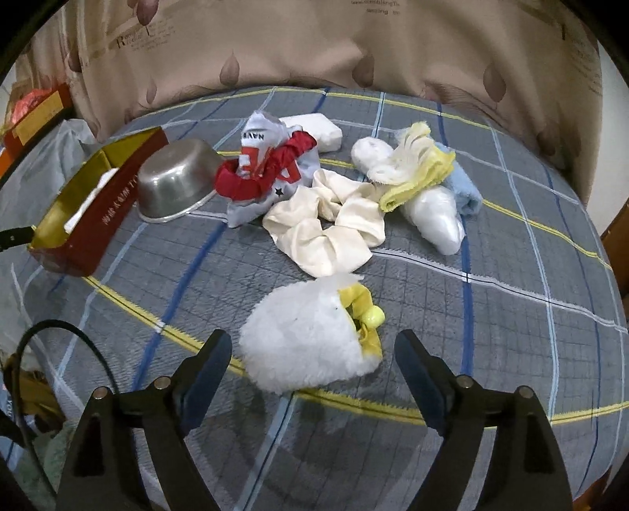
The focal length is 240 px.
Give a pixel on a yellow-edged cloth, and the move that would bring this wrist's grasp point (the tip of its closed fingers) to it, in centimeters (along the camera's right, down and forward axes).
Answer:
(417, 169), offset (7.4, -10.6, 2.3)

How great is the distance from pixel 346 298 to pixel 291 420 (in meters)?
0.077

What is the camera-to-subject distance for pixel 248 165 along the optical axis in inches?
6.03

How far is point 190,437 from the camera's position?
107 mm

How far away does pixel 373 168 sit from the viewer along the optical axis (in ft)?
0.539

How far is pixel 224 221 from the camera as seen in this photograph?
20.4 centimetres

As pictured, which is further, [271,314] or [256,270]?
[256,270]

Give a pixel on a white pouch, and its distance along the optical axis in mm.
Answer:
(434, 216), 157 mm

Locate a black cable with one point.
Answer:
(56,324)

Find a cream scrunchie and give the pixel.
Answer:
(326,228)

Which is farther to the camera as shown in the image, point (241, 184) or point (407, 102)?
point (407, 102)

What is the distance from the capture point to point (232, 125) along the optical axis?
1.076 feet

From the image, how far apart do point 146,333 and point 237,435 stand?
0.100 m

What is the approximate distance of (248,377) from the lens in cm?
13.1

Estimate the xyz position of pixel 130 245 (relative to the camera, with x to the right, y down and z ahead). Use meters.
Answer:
(-0.187, -0.022, 0.197)

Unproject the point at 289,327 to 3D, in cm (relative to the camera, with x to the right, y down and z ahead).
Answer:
(-1.1, 2.8, 10.7)

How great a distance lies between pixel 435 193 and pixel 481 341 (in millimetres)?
113

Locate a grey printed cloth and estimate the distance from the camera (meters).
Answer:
(260, 169), 0.165 meters

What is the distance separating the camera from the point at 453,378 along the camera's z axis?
0.227 feet

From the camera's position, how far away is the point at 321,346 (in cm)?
10.1

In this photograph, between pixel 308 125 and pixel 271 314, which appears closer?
pixel 271 314

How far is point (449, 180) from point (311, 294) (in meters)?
0.157
